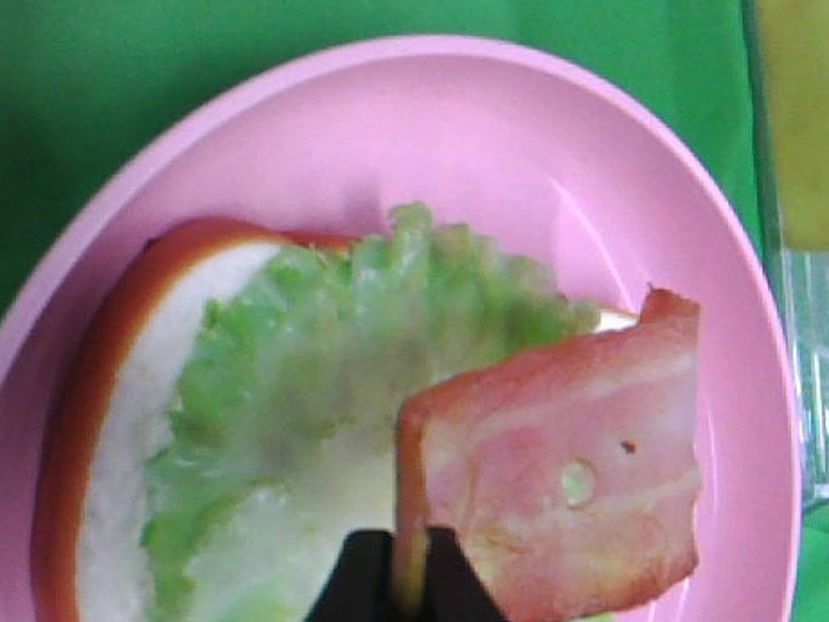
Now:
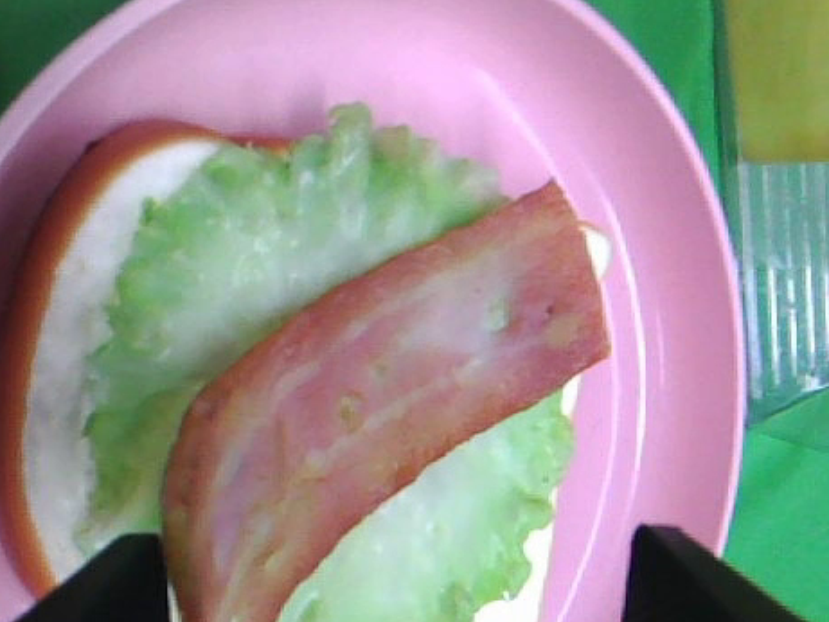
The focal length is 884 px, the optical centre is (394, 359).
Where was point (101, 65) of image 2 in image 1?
[171, 170]
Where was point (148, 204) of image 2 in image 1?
[211, 305]
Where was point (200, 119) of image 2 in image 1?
[256, 217]
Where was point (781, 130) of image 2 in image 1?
[826, 220]
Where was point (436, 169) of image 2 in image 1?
[495, 266]
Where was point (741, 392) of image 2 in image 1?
[797, 488]
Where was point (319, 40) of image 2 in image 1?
[378, 139]
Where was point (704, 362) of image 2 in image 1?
[757, 456]
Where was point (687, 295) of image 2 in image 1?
[739, 388]
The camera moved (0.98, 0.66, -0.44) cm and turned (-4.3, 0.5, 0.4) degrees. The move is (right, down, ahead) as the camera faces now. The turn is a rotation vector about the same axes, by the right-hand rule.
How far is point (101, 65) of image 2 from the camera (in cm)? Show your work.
In image 1: (171, 170)
Lens distortion: small
With the camera's turn undone = (171, 170) rotated by (4.3, -0.5, -0.4) degrees = (157, 100)
Shift in x = 157 - 101 = 56 px
Pixels from centre = 157 - 394 = -237 px
Depth = (focal length × move right - pixels from centre × move ahead) / shift = (884 × 0.98 - (-237) × (-0.44)) / 56 = (866.32 - 104.28) / 56 = 762.04 / 56 = 13.6 cm
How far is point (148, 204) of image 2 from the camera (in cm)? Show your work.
In image 1: (211, 305)
Lens distortion: small
With the camera's turn undone = (211, 305) rotated by (4.3, -0.5, -0.4) degrees = (201, 239)
Shift in x = 201 - 148 = 53 px
Pixels from centre = 201 - 394 = -193 px
Depth = (focal length × move right - pixels from centre × move ahead) / shift = (884 × 0.98 - (-193) × (-0.44)) / 53 = (866.32 - 84.92) / 53 = 781.4 / 53 = 14.7 cm
